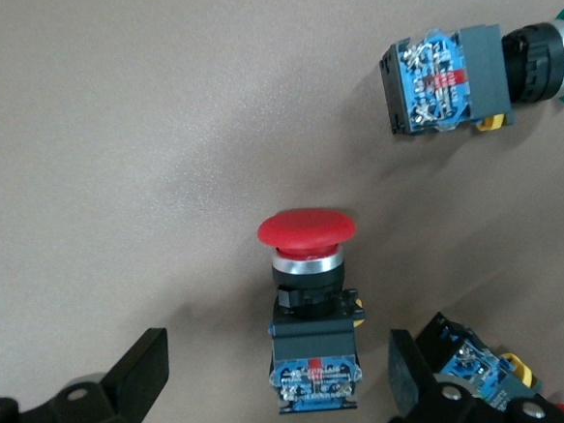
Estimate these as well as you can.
To point the jaws dead-on at the red button at pixel column 303, row 234, how much should they move horizontally and vertically in the gripper frame?
=> right: 0.4 inches and up: 2.0 inches
